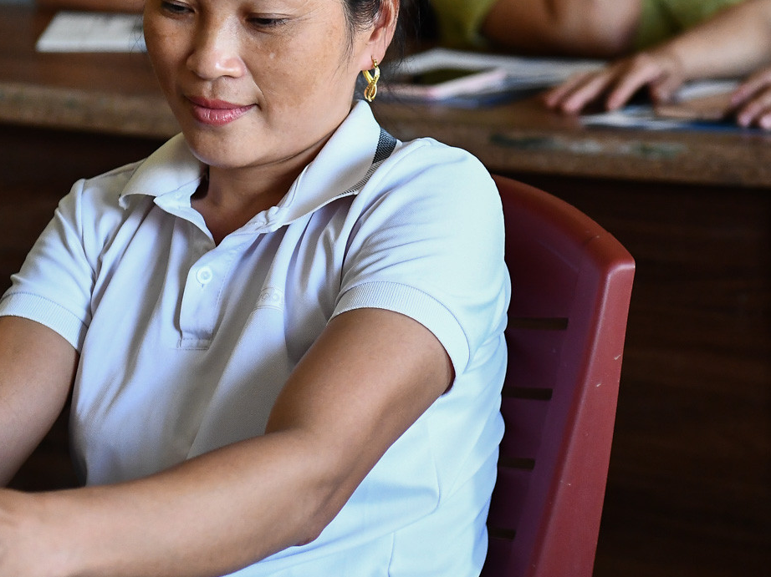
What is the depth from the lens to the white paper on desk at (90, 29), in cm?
243.9
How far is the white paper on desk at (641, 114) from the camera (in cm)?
187.0
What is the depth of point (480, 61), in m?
2.20
